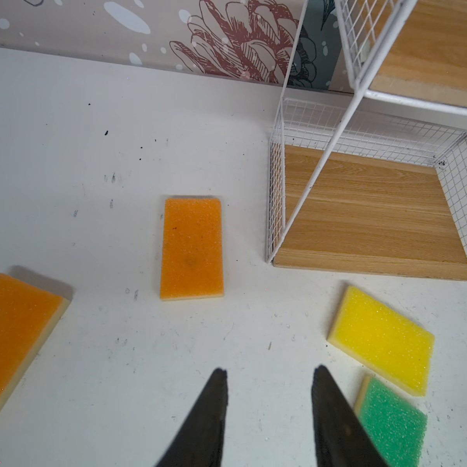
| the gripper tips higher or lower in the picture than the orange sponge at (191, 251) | Lower |
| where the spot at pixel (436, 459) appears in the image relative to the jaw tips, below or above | Below |
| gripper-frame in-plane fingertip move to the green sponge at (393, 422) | Right: 13.0 cm / down: 20.0 cm |
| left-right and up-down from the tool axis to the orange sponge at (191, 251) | Left: 8.7 cm / down: 7.2 cm |
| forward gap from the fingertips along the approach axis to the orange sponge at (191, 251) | 20.1 cm |
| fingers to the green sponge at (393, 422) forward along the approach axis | 9.4 cm |
